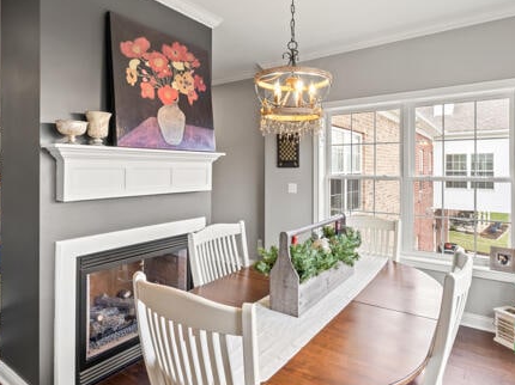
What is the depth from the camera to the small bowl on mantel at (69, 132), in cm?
193.1
